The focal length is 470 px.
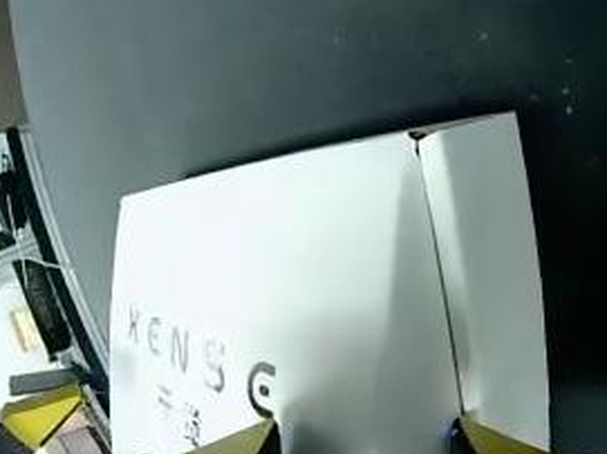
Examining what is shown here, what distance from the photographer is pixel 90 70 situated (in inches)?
13.23

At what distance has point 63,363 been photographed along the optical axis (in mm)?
1531

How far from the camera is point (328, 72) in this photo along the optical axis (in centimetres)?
15.1

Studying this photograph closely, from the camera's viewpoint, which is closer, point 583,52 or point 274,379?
point 583,52

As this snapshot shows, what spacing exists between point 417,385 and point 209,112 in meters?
0.16

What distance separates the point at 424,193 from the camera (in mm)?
95

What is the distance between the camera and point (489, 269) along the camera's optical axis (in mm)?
101

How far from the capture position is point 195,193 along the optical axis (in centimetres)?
15.9

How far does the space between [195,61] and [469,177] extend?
0.522 ft

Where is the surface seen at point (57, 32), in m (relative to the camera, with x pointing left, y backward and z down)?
(0.249, -0.394, -0.193)

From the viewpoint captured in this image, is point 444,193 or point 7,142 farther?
point 7,142

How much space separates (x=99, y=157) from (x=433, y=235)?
0.35 meters

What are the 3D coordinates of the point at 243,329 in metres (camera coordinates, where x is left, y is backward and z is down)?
(0.018, -0.132, 0.029)

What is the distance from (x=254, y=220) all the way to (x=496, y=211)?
6.5 centimetres

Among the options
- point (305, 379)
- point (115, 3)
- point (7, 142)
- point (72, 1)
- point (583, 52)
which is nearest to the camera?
point (583, 52)

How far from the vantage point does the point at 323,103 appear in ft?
0.52

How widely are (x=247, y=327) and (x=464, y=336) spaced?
0.06 meters

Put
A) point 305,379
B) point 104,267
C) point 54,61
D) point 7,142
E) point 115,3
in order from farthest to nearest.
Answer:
point 7,142, point 104,267, point 54,61, point 115,3, point 305,379

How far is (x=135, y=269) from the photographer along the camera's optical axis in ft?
0.66

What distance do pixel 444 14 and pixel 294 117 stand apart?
7.2 cm

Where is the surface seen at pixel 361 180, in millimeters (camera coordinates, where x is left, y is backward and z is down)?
(-13, -102, -10)

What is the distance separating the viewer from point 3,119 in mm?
1448

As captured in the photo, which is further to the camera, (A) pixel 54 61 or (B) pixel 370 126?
(A) pixel 54 61
